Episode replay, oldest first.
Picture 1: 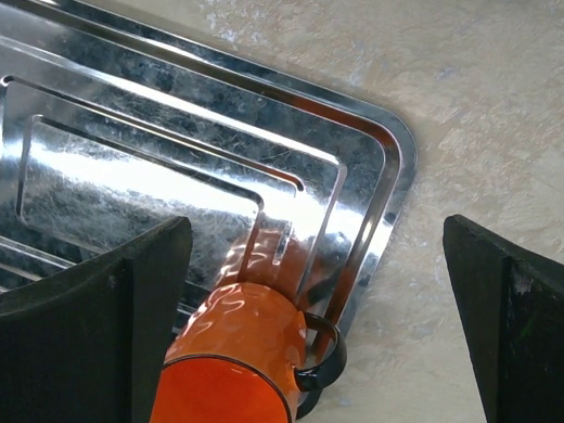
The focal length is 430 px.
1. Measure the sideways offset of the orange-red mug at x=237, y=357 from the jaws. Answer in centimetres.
Left 4.4 cm.
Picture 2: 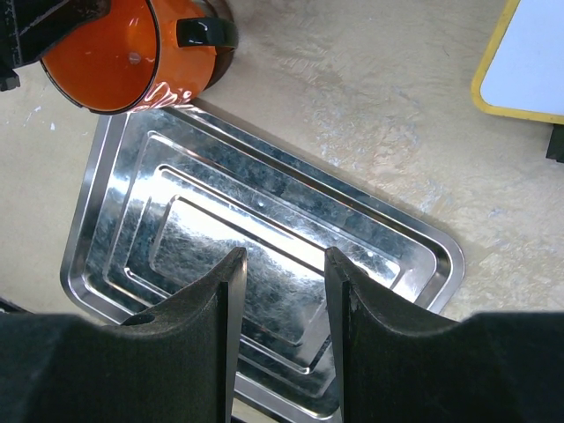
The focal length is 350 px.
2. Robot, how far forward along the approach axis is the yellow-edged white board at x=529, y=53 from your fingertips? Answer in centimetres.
Around 12.2 cm.
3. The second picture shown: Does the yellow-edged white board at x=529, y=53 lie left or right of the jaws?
Right.
